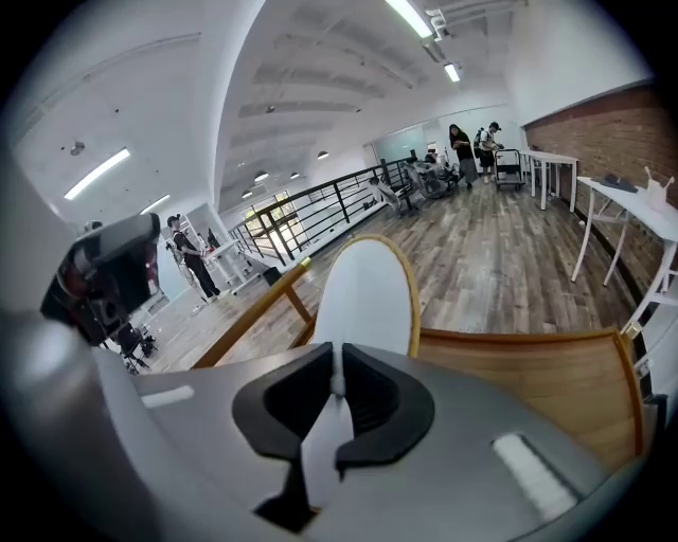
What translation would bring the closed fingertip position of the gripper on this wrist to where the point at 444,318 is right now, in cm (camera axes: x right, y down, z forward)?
(69.3, 29.7, 80.7)

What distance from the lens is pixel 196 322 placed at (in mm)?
2152

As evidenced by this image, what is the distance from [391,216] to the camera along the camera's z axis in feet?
9.694

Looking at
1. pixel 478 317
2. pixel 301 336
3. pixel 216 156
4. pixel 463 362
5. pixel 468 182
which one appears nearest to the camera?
pixel 463 362

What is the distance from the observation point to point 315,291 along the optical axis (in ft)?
5.629

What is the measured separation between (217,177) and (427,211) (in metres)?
4.235

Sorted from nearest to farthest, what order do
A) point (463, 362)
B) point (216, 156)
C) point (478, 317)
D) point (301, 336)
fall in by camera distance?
point (463, 362) < point (301, 336) < point (478, 317) < point (216, 156)

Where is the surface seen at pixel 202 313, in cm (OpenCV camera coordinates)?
(-251.1, 90.1, 234.0)

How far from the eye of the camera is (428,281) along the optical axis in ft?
4.108

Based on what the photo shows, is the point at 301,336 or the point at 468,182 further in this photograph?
the point at 468,182

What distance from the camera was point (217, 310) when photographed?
2208 mm

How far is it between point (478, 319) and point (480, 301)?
0.533 ft

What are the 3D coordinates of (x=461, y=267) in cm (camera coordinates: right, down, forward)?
(106.9, 2.2, 121.3)

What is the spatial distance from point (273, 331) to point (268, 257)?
6.707 ft

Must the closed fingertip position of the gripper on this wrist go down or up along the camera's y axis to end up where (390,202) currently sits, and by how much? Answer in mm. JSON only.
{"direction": "up", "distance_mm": 1161}

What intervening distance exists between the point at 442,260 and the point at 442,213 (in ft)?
4.566

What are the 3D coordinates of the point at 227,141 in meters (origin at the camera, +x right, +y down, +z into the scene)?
(-1.547, -1.701, 1.596)

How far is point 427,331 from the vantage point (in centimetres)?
24.4

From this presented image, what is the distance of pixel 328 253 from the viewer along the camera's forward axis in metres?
2.475

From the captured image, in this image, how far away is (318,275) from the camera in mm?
1994

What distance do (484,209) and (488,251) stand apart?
1.286m

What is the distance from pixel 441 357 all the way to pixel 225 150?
3.118m

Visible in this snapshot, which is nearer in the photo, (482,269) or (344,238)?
(482,269)

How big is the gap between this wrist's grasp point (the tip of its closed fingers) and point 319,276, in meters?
1.886

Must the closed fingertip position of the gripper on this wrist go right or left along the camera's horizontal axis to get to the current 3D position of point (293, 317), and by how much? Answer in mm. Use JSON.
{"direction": "left", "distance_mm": 432}

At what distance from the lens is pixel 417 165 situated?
2693 mm

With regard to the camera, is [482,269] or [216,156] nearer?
[482,269]
